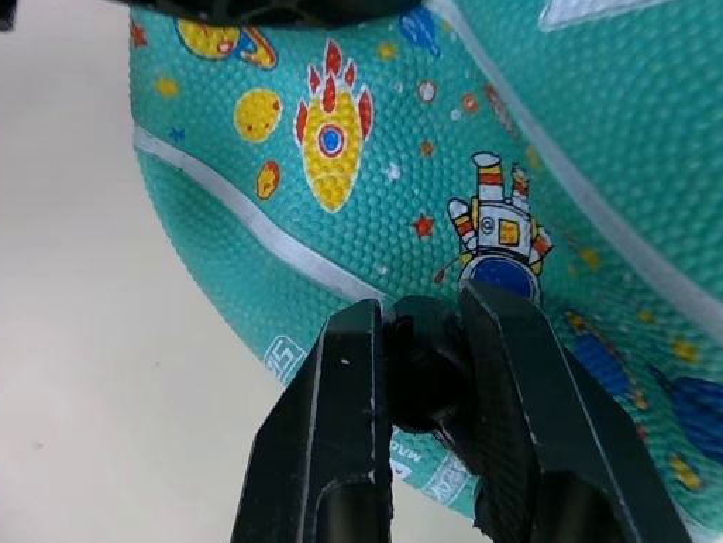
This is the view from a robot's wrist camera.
- please estimate depth for point (430, 168)
- around 0.114 metres
- Quick check: how far is point (651, 40) from point (619, 141)?
- around 0.014 metres
- What depth would a depth sensor at the camera report for point (651, 40)?
- around 0.073 metres
- What is the direct line distance between point (410, 157) and point (430, 168)?
- around 0.006 metres
- depth check: point (410, 157) vs point (353, 461), which is farther
- point (410, 157)
